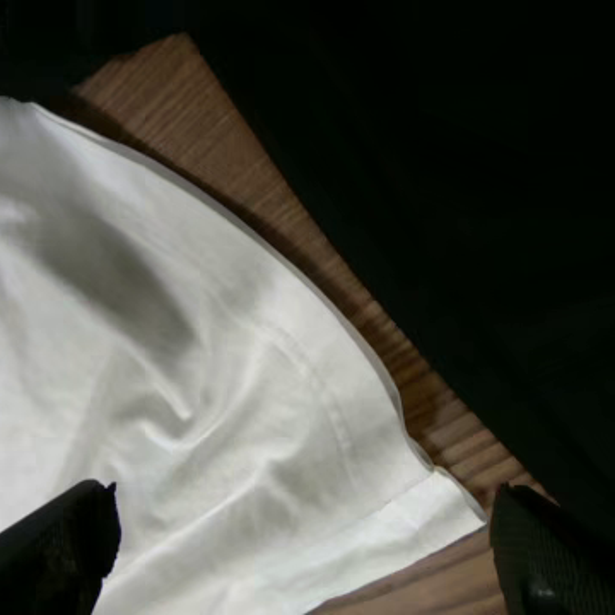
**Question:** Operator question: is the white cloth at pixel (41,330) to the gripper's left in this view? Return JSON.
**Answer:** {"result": true}

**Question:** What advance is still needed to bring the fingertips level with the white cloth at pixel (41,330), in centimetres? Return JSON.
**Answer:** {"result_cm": 11.6}

